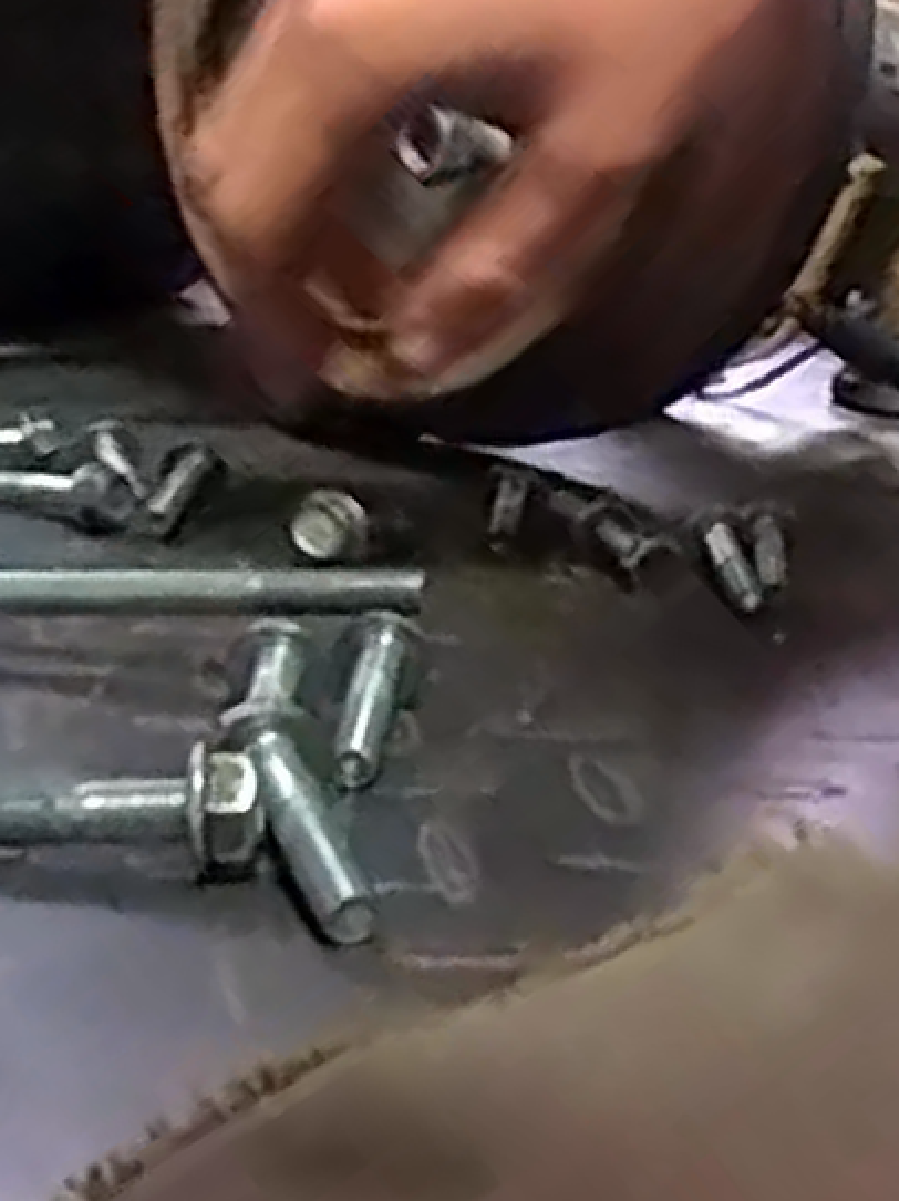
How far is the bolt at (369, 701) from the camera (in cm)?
26.5
